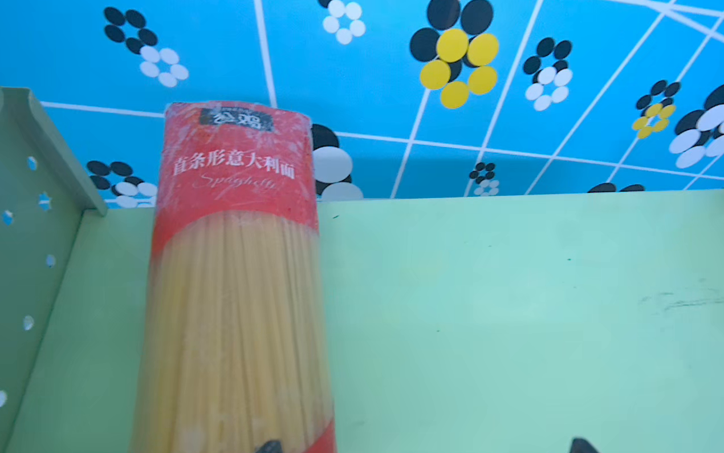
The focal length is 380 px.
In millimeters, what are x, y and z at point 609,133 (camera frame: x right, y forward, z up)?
(338, 480, 119)

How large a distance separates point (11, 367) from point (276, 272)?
0.350 ft

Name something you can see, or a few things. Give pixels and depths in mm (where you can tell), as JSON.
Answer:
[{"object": "red-ended clear spaghetti bag", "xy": [235, 276]}, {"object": "light-green wooden shelf", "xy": [563, 307], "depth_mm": 221}]

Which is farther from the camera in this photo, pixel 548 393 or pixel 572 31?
pixel 572 31

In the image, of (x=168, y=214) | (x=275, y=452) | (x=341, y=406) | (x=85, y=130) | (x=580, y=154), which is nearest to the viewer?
(x=275, y=452)

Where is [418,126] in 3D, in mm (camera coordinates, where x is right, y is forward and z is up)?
(71, 459, 112)

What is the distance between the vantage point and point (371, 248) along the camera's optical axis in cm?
23.7

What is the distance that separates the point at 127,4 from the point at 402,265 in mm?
315

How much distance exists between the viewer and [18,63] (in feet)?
1.288

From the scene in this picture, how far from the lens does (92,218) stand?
0.237 meters

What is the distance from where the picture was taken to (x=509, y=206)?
269mm

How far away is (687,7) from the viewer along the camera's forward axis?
36.1 cm

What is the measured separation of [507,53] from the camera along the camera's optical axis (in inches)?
15.54

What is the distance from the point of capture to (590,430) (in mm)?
179

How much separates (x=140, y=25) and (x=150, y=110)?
3.24 inches

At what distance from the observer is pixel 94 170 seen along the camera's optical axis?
1.586ft

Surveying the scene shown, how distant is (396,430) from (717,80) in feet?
1.853

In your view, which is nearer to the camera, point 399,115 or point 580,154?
point 399,115
